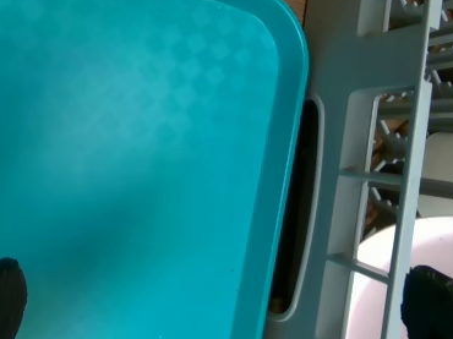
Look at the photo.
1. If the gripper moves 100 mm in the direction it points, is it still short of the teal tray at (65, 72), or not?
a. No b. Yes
b
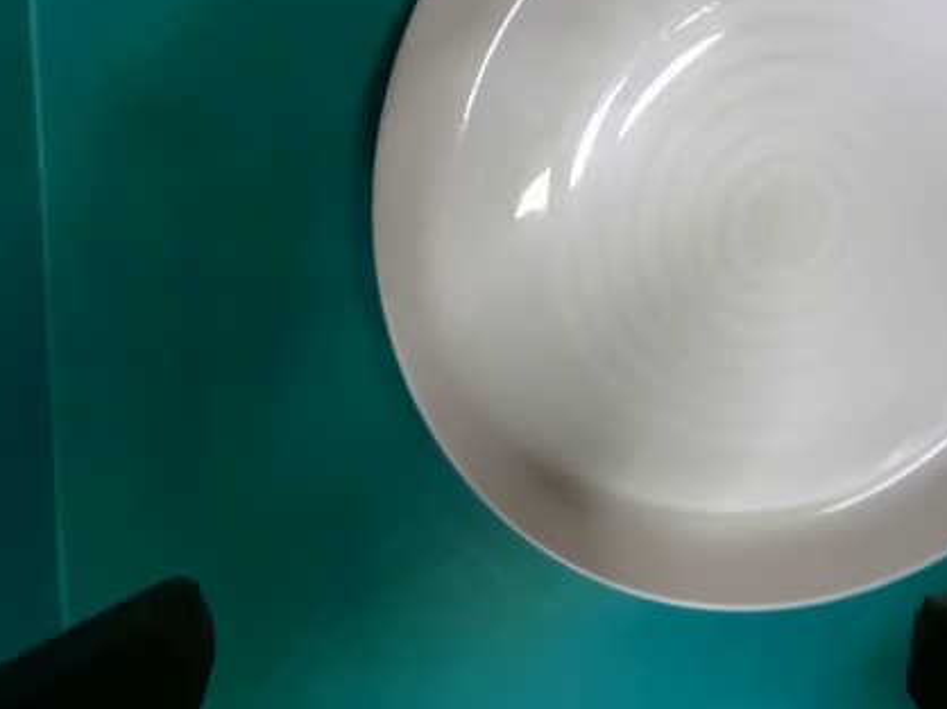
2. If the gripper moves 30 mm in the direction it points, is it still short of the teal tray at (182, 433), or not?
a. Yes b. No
a
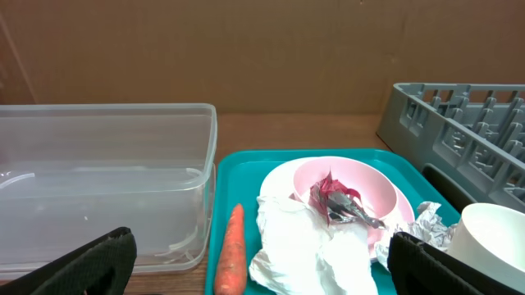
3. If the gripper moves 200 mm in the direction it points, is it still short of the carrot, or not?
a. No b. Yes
a
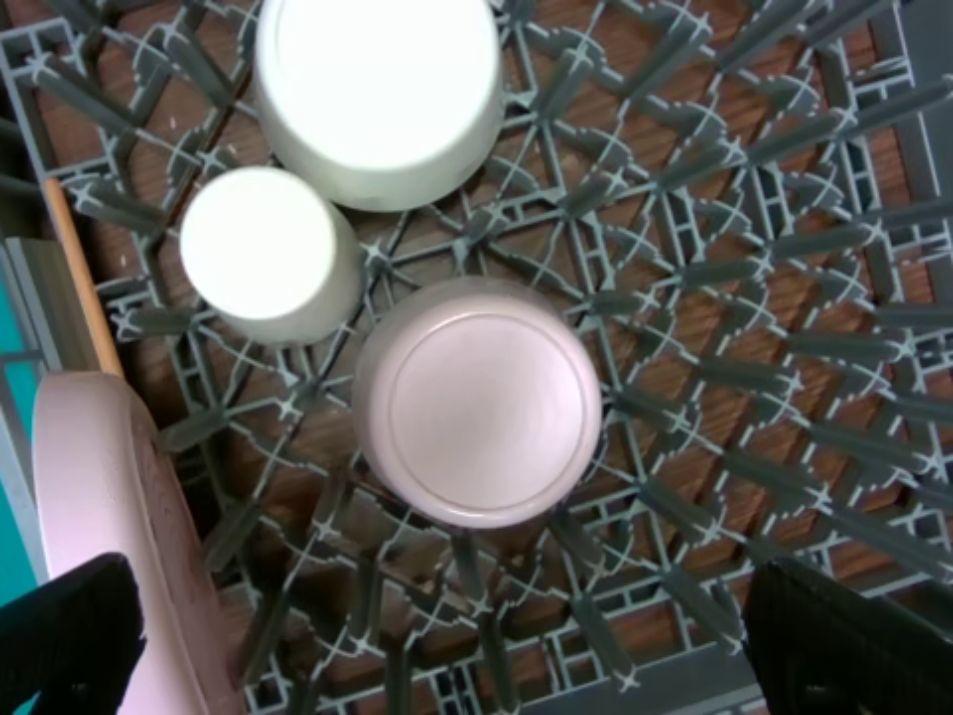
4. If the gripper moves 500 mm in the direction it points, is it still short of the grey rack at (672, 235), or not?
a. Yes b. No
b
